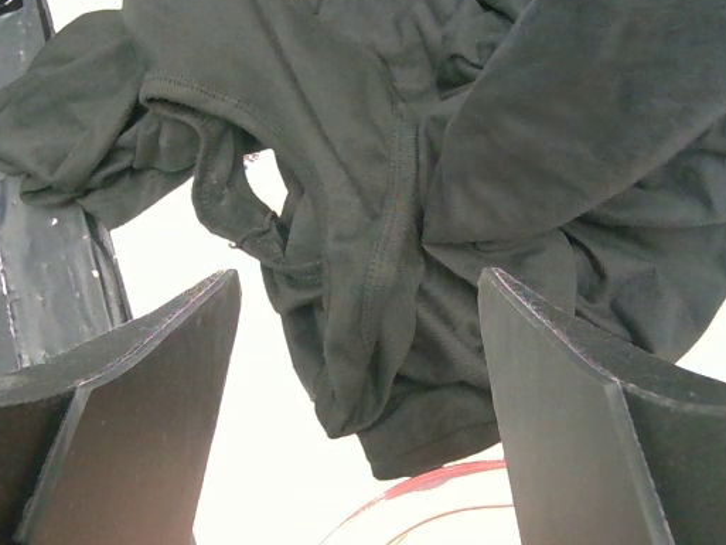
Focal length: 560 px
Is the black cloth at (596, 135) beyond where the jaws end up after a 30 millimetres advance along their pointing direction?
Yes.
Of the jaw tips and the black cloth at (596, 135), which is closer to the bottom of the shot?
The jaw tips.
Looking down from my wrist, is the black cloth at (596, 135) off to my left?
No.
